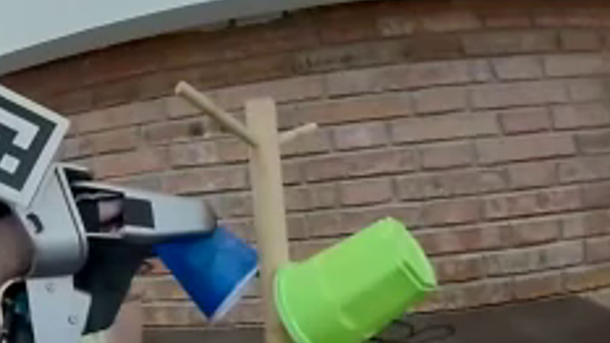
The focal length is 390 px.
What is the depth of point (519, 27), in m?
0.747
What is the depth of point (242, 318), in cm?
84.3
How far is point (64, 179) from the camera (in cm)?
20.6
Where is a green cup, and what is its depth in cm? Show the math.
Location: (336, 297)
Edge pixels: (286, 329), (425, 260)
Apparent size = sqrt((425 - 286)^2 + (329 - 260)^2) = 155 px
Actual size: about 8.7 cm
Depth = focal length * actual size / apparent size = 390 * 8.7 / 155 = 21.9 cm
